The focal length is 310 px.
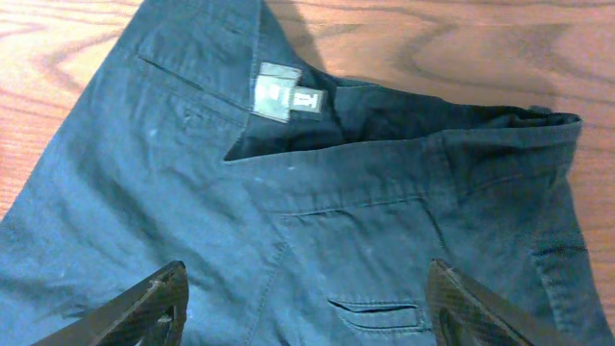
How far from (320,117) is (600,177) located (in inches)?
7.87

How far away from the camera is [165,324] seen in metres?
0.083

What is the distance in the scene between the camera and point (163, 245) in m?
0.262

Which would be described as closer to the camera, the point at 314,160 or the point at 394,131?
the point at 314,160

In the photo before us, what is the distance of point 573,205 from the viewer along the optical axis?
21.3cm

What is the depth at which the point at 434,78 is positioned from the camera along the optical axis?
0.240 metres

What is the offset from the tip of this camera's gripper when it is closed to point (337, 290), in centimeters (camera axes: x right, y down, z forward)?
(2.4, 5.1, 12.8)

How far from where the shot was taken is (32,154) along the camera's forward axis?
0.969 ft

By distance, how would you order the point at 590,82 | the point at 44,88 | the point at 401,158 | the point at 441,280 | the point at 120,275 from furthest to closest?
the point at 44,88 → the point at 120,275 → the point at 590,82 → the point at 401,158 → the point at 441,280

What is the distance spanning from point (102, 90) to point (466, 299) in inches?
13.08

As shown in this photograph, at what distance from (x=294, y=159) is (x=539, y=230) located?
16.9 cm

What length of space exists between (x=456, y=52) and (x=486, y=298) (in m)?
0.223

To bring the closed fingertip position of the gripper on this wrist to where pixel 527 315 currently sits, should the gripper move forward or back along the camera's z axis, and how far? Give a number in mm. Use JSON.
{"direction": "back", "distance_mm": 34}

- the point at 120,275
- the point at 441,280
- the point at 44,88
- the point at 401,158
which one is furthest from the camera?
the point at 44,88

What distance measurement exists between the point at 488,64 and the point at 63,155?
0.375 metres

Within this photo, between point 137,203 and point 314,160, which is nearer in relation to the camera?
point 314,160

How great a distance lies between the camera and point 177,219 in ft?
0.862

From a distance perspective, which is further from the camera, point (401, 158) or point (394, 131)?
point (394, 131)

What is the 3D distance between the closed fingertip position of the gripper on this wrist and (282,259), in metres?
0.154

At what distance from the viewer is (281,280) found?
0.243m

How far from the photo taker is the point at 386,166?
20.3 cm

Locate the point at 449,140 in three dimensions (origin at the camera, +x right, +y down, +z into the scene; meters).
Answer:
(0.088, -0.019, 0.189)

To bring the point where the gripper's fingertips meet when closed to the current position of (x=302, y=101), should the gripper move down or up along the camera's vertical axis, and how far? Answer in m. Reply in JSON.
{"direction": "up", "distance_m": 0.086}

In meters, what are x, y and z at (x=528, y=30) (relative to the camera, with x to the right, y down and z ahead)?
(0.169, -0.107, 0.233)

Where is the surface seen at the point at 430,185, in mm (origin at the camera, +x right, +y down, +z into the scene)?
(79, 8, 195)

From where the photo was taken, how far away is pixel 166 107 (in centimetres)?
27.7

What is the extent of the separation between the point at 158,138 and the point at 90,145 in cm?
6.9
